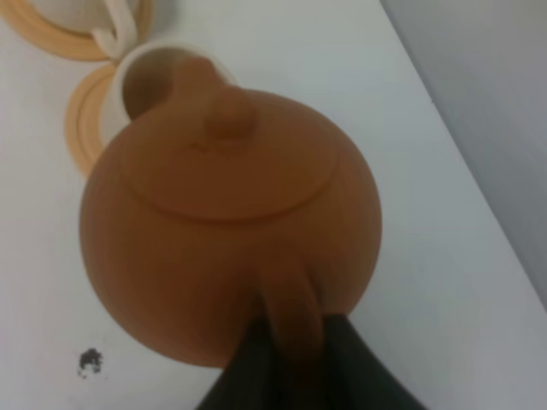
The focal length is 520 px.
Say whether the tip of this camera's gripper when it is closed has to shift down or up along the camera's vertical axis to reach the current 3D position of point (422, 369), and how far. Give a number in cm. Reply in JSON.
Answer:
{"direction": "down", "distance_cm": 6.0}

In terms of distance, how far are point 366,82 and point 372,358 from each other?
0.262m

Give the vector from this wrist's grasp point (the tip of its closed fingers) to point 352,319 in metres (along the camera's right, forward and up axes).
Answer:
(0.038, 0.156, -0.030)

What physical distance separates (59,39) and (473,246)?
0.266 meters

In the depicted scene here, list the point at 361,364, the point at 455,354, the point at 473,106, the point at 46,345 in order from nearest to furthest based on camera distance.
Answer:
the point at 361,364
the point at 46,345
the point at 455,354
the point at 473,106

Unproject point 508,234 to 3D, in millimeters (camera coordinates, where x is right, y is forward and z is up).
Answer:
(176, 400, -22)

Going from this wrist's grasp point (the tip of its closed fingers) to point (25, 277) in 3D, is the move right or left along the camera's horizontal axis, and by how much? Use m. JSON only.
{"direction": "left", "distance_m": 0.100}

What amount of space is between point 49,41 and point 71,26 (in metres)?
0.013

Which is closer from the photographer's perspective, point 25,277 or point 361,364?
point 361,364

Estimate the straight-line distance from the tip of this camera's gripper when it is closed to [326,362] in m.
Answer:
0.022

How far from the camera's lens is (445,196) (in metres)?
0.337

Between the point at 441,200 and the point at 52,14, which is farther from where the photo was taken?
the point at 441,200

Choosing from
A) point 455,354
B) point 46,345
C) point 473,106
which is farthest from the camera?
point 473,106

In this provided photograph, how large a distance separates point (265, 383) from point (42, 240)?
0.511 ft

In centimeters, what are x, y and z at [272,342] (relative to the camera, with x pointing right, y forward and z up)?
(-0.1, 10.1, -2.6)

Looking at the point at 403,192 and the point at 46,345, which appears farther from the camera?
the point at 403,192

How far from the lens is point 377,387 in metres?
0.084

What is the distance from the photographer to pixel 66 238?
21.6 cm

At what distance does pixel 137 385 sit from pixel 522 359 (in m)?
0.243

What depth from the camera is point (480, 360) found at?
313 mm

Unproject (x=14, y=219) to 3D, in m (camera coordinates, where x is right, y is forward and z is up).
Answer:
(-0.104, 0.209, -0.005)

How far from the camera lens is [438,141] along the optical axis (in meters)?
0.348

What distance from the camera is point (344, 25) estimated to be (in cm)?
33.4

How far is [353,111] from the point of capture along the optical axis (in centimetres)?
31.8

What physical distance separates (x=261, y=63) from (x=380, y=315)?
15.5 cm

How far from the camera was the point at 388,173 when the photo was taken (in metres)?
0.318

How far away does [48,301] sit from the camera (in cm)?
20.7
